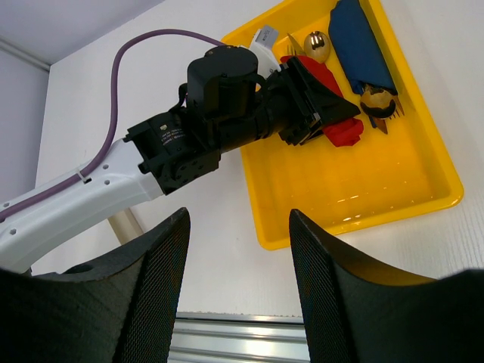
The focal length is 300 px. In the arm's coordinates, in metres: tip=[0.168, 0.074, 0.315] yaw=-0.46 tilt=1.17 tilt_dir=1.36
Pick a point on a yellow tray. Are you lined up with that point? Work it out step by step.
Yellow tray: pixel (395, 175)
Spot straight below the gripper: (349, 238)
Offset right in the image ~ 0.066 m
Offset up in the image ~ 0.082 m
Image right, in the arm's axes = (cos(yaw), sin(yaw)) = (cos(-0.46), sin(-0.46)) = (0.896, -0.444)
Image up, in the arm's axes = (-sin(yaw), cos(yaw)) = (0.444, 0.896)
Move = offset right * image right + offset up * image up = 0.066 * (0.896, -0.444) + 0.082 * (0.444, 0.896) = (0.096, 0.044) m
New position = tip + move = (0.168, 0.074) + (0.096, 0.044) = (0.264, 0.118) m
Distance to move = sqrt(0.096**2 + 0.044**2) = 0.106 m
Lined up (within 0.02 m)? 0.106 >= 0.02, so no
